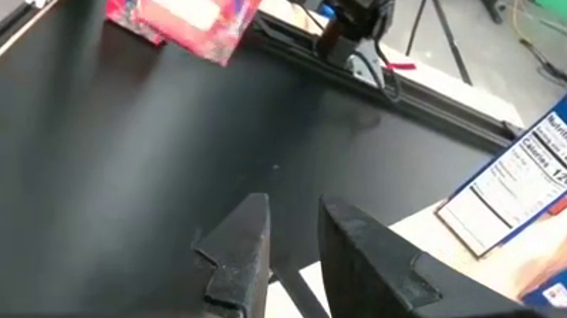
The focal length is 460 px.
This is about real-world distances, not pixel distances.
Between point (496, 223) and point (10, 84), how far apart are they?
16.42 inches

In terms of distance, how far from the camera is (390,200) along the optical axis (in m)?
0.544

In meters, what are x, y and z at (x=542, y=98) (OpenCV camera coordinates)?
(1.817, -0.429, 3.321)

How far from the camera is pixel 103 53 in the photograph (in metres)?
0.494

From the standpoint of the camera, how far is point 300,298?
0.751ft

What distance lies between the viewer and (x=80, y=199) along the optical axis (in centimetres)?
37.0

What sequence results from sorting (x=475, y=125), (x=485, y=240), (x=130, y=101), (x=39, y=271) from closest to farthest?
1. (x=485, y=240)
2. (x=39, y=271)
3. (x=130, y=101)
4. (x=475, y=125)

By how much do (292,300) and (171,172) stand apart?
238 mm

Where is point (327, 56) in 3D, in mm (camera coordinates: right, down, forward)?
(62, -147, 656)

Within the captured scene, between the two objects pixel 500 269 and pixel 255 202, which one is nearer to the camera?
pixel 255 202

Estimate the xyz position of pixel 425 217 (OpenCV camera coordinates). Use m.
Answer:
(0.093, 0.038, 0.311)

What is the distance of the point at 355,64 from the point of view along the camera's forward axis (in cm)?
67.4

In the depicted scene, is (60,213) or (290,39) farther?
(290,39)

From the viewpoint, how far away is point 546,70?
3.812 m

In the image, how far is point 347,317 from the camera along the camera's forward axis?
8.5cm

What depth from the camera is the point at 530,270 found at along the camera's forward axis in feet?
1.063

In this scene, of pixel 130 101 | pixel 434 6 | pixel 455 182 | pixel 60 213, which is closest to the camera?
pixel 60 213

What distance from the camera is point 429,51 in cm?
305.5

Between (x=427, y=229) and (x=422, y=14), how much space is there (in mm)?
3434

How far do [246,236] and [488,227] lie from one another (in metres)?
0.248

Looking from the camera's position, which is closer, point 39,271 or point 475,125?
point 39,271

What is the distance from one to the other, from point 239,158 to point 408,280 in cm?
41.9

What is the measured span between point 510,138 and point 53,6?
2.291ft
